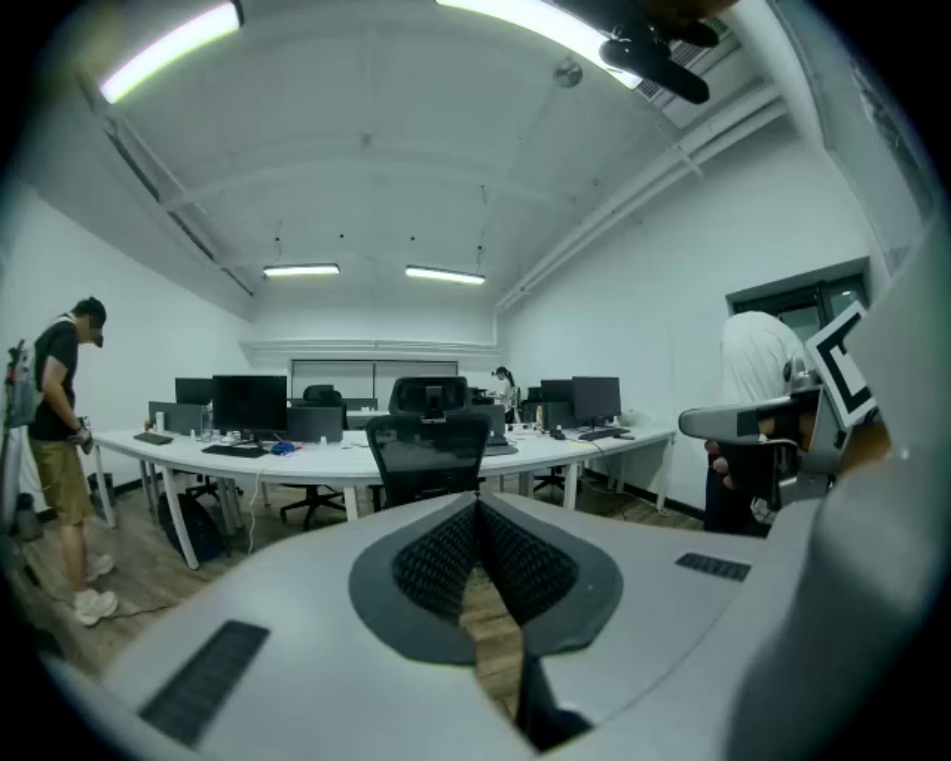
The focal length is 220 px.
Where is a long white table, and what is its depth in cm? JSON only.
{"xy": [283, 464], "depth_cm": 86.4}
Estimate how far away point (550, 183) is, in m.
2.044
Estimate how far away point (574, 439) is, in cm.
153.0
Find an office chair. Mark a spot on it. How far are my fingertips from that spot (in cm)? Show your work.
Where the fingertips would meet: at (491, 484), depth ≈ 11.0 cm
Office chair: at (430, 454), depth ≈ 90.0 cm
Forward = object depth - fingertip depth = 90.0 - 11.0 = 79.0 cm
Right of the fingertips ≈ -19.8 cm
Down from the fingertips ≈ 24.9 cm
Distance = √(forward² + right² + down²) = √(79.0² + (-19.8)² + 24.9²) = 85.2 cm
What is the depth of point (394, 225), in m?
2.759
